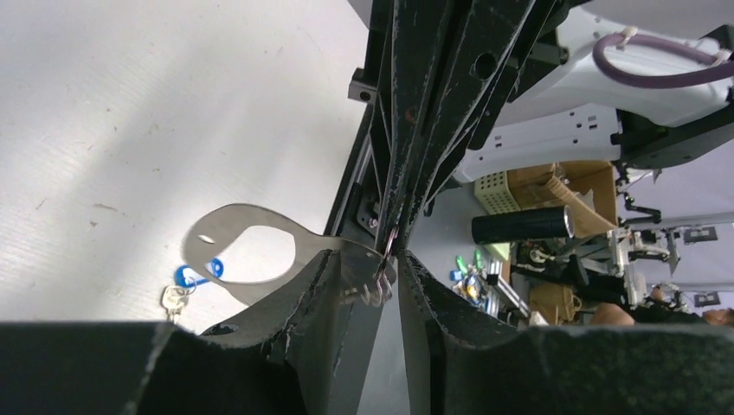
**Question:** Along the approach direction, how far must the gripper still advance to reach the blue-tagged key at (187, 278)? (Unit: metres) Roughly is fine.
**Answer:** 0.10

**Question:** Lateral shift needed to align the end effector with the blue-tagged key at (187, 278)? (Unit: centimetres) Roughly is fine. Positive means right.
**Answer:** -18

